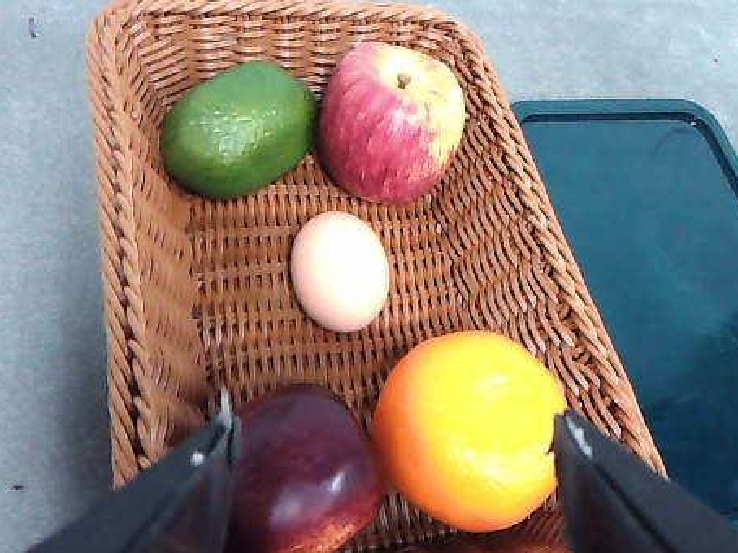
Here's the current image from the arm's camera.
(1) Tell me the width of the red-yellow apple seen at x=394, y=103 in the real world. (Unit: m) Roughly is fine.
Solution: The red-yellow apple seen at x=394, y=103: about 0.07 m.
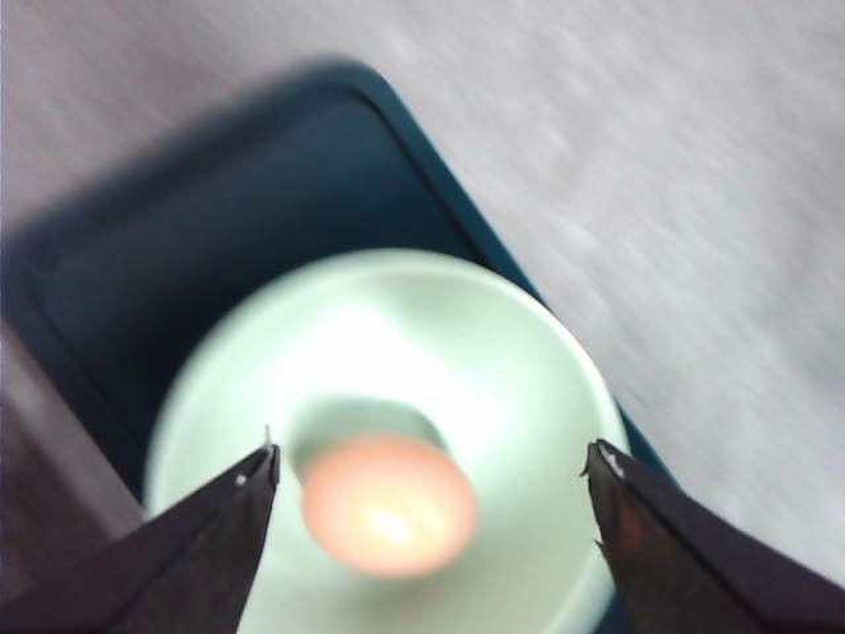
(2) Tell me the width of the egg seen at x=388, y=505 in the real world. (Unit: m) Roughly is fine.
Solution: The egg seen at x=388, y=505: about 0.06 m.
